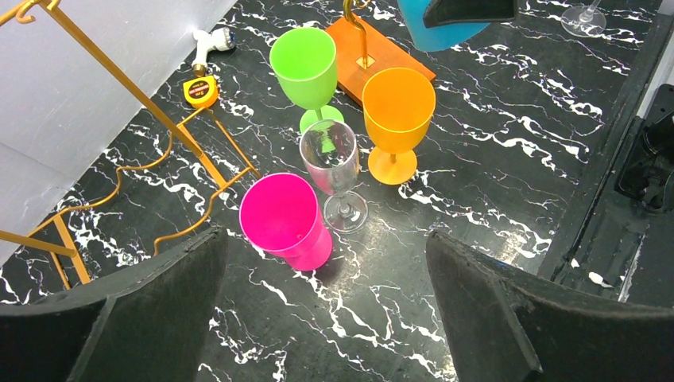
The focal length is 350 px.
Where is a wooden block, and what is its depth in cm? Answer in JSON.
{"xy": [392, 57], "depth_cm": 58.3}
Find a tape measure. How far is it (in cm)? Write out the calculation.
Location: (199, 89)
Edges: (185, 96), (217, 89)
Size in pixels = sqrt((217 - 185)^2 + (96 - 89)^2) = 33 px
Actual size: about 5.9 cm
Depth = focal length * actual size / size in pixels = 350 * 5.9 / 33 = 62.6 cm
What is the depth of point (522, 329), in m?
0.076
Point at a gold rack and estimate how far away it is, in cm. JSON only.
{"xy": [66, 250], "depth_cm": 49.5}
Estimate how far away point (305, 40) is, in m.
0.445
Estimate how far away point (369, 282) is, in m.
0.476
